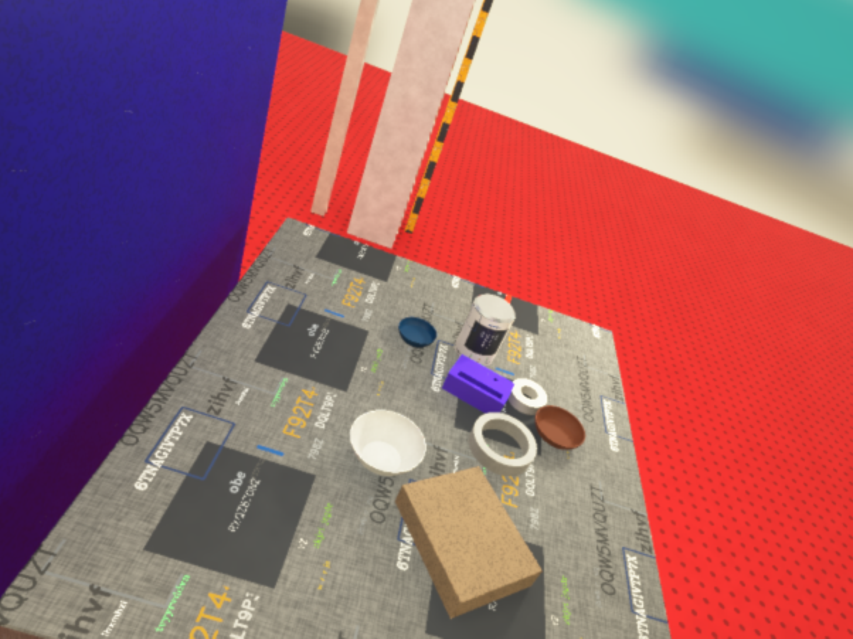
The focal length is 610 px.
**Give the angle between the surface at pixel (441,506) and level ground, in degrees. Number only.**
0

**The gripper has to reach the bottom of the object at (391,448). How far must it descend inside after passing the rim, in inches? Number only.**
1.5

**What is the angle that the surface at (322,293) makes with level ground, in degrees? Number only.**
0

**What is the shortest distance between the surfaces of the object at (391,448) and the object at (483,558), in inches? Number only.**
0.6

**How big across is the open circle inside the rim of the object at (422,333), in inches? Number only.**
2.7

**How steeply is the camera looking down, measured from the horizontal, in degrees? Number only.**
36

